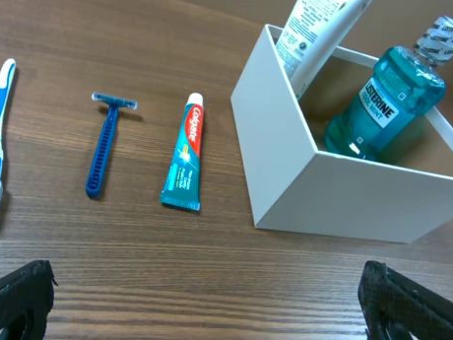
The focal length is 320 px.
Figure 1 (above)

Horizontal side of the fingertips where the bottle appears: right
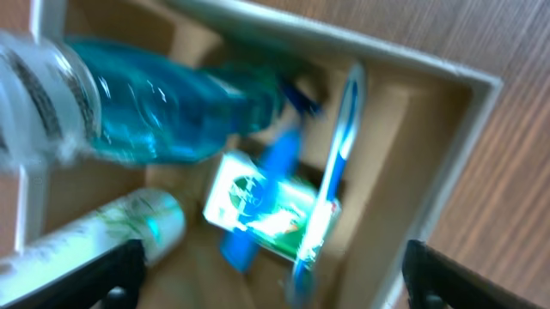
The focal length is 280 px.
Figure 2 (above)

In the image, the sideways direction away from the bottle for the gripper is right.
